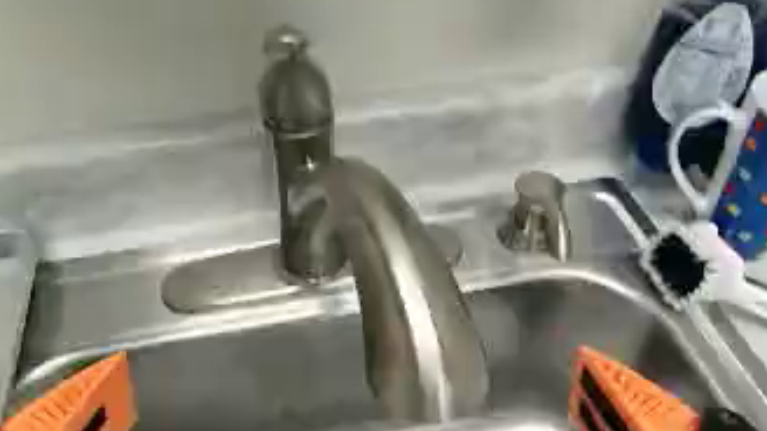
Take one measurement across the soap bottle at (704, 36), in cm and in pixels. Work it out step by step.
Actual span ~ 8.9 cm
Edge pixels: (663, 14), (766, 69)
Apparent span = sqrt((766 - 663)**2 + (69 - 14)**2) = 117 px
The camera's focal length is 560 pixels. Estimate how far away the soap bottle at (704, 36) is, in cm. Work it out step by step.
Distance = focal length * actual span / apparent span = 560 * 8.9 / 117 = 42.6 cm
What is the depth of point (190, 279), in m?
0.481
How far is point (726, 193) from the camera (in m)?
0.447
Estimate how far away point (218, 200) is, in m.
0.517
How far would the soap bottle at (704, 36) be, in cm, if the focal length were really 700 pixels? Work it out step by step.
Distance = focal length * actual span / apparent span = 700 * 8.9 / 117 = 53.2 cm
